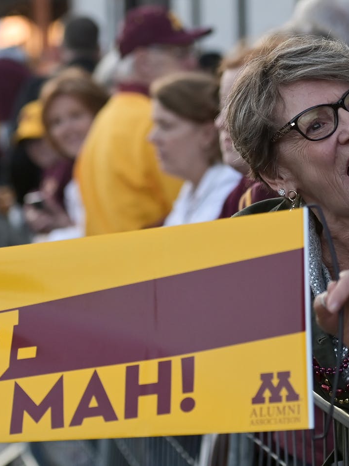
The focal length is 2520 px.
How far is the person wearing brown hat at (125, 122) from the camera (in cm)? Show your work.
Edge pixels: (164, 8), (86, 235)
True span ≈ 40.2 cm
Span in the image = √((164 - 86)² + (235 - 8)²) = 240 px
Depth = focal length × true span / span in the image = 2520 × 40.2 / 240 = 422.1 cm
